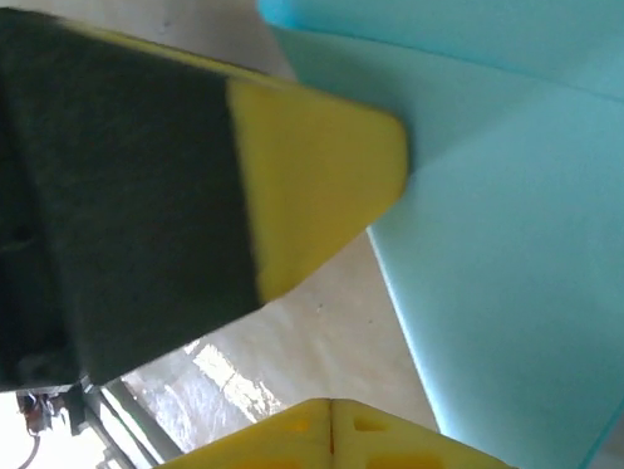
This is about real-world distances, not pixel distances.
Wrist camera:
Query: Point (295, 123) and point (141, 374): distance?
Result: 195 millimeters
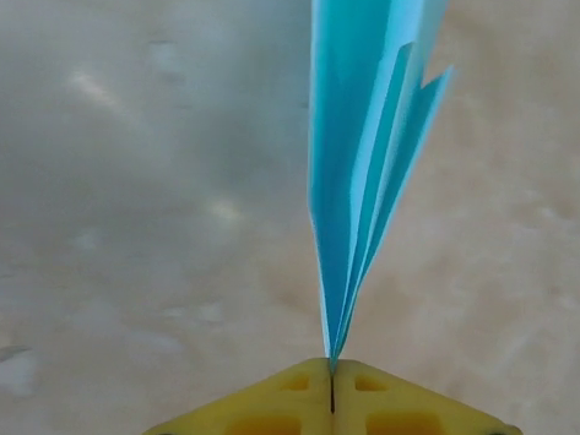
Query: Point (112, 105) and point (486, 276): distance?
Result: 185 millimeters
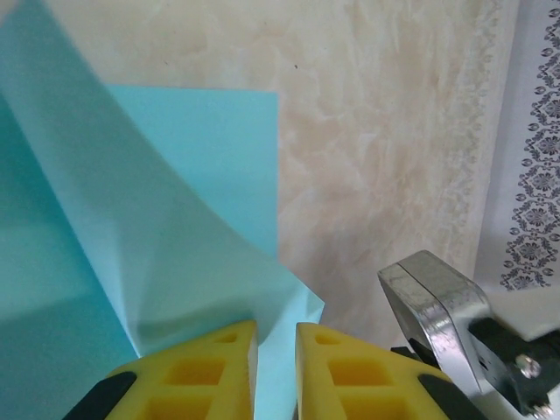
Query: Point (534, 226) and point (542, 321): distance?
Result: 599 millimeters
